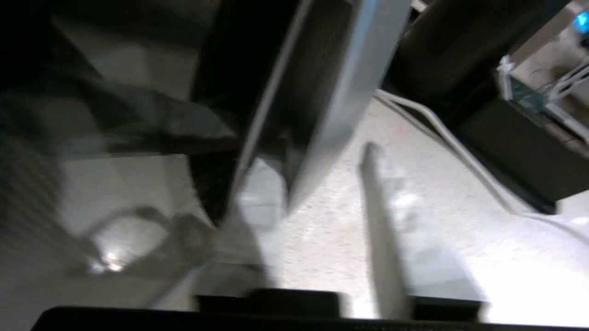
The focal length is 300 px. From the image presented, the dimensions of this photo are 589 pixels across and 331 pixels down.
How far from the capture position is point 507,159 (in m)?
0.389

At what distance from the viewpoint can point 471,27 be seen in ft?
1.126

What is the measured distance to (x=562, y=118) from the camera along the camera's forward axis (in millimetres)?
411

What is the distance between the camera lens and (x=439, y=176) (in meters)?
0.384

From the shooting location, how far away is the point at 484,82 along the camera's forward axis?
1.292 feet

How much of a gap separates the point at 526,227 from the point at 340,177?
11.07 inches

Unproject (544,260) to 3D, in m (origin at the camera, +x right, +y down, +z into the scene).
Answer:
(0.325, 0.123, 0.379)

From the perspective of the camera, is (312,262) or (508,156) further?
(508,156)

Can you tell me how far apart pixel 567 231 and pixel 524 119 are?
7.76 inches

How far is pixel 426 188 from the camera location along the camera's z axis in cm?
36.8

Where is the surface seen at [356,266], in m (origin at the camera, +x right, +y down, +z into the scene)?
(0.060, 0.097, 0.284)

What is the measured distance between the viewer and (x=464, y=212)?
37.1 centimetres

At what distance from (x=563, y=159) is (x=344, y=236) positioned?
0.290m

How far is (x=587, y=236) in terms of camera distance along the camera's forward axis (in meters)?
0.422

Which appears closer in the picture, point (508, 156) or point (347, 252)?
point (347, 252)

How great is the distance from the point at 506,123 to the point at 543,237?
0.171 m

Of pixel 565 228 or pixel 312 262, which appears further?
pixel 565 228

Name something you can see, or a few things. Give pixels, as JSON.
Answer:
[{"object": "white cable", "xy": [460, 152]}]
